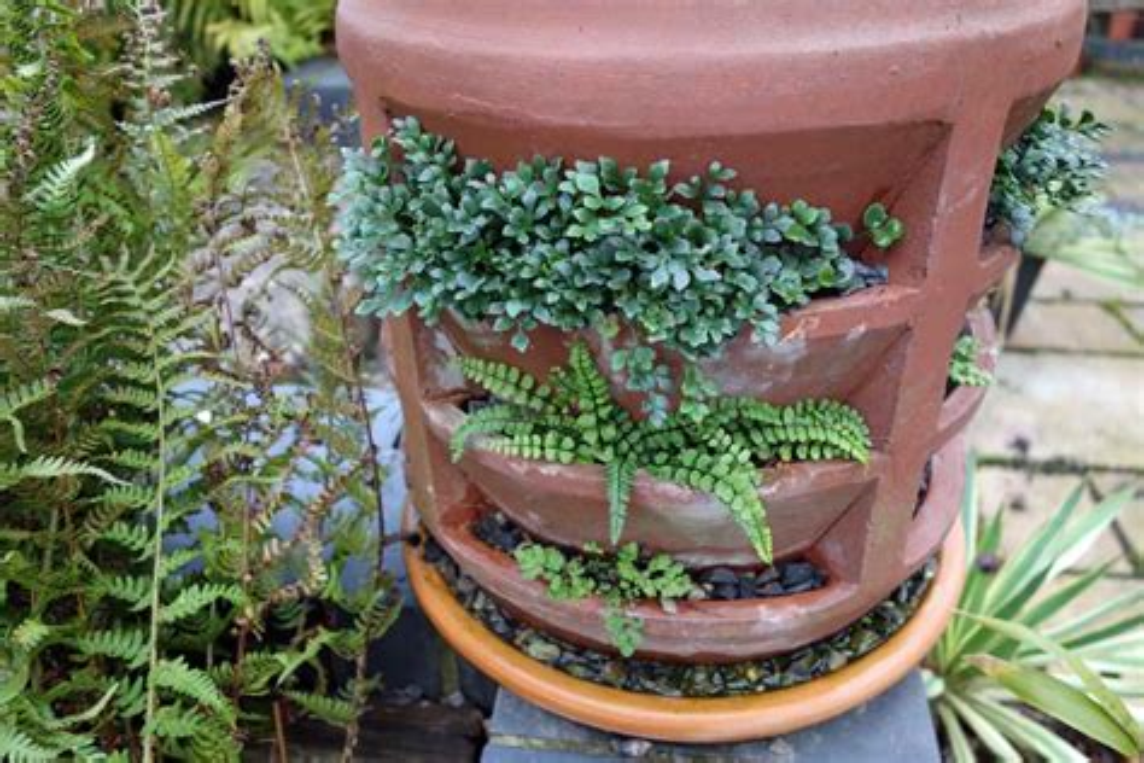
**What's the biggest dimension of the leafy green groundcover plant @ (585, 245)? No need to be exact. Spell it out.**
Eleven inches

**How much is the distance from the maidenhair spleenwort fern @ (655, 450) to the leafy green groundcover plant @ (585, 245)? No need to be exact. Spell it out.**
Six inches

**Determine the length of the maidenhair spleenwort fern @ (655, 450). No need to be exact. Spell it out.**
Nine inches

